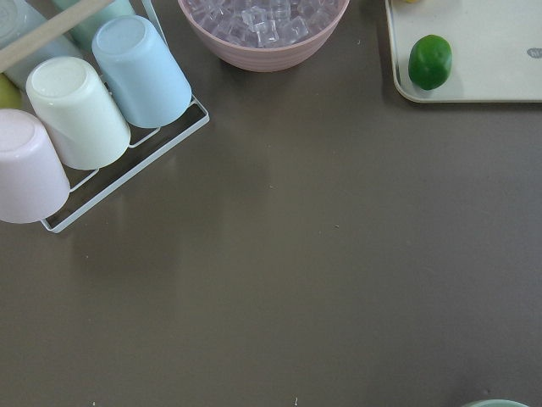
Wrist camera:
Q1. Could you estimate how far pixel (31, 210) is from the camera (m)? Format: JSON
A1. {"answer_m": 0.35}

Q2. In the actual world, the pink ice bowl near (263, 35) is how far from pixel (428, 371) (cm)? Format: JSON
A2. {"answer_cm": 41}

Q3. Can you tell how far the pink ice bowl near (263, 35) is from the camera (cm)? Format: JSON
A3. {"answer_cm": 45}

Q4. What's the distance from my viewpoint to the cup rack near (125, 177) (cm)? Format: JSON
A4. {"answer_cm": 47}

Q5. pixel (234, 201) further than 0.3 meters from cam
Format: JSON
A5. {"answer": true}

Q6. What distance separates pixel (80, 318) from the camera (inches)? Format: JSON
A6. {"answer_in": 17}

